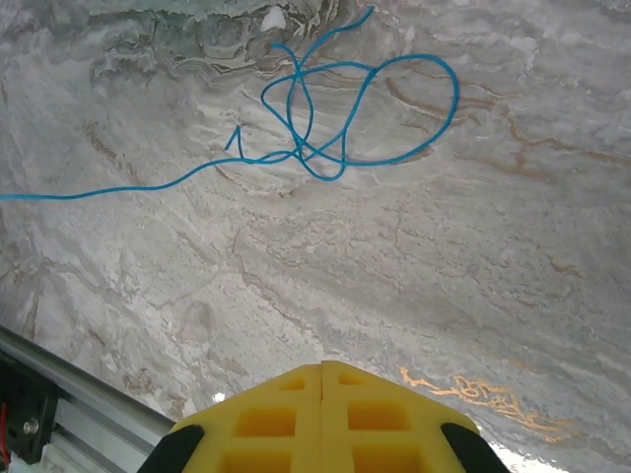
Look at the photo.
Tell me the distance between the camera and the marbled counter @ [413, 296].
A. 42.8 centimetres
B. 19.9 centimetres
B
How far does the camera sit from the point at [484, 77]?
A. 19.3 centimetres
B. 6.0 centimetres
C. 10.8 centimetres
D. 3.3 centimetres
A
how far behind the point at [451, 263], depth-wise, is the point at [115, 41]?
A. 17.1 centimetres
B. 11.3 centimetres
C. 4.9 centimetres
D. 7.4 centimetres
A
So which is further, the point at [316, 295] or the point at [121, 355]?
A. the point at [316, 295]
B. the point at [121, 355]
B
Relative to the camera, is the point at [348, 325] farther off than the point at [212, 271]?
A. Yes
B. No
B
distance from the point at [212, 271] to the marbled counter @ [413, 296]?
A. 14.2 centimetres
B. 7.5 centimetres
A
